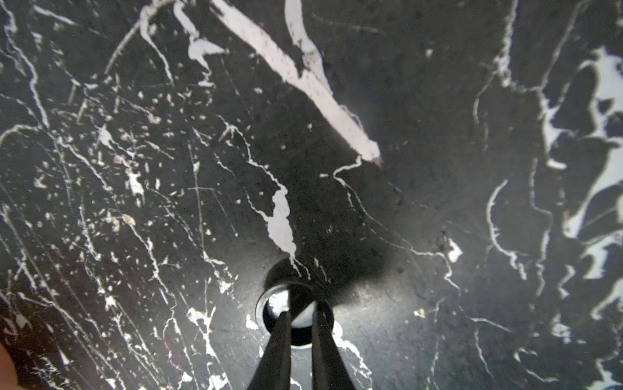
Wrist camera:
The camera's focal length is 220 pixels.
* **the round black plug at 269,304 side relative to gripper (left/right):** Left
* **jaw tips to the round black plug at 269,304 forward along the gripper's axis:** 0.010 m
